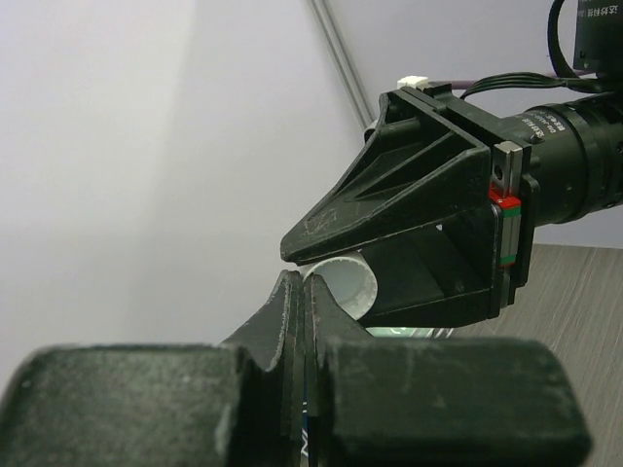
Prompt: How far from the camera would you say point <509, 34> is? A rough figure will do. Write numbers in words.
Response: Six hundred eleven millimetres

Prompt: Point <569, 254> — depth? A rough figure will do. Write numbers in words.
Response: Six hundred ninety-four millimetres

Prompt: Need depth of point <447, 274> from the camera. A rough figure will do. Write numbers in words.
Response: One hundred sixty-six millimetres

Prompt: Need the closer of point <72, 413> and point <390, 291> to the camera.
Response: Point <72, 413>

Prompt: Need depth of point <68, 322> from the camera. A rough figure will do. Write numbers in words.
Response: Five hundred sixty-two millimetres

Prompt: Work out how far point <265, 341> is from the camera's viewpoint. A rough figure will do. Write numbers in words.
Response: Eighty-three millimetres

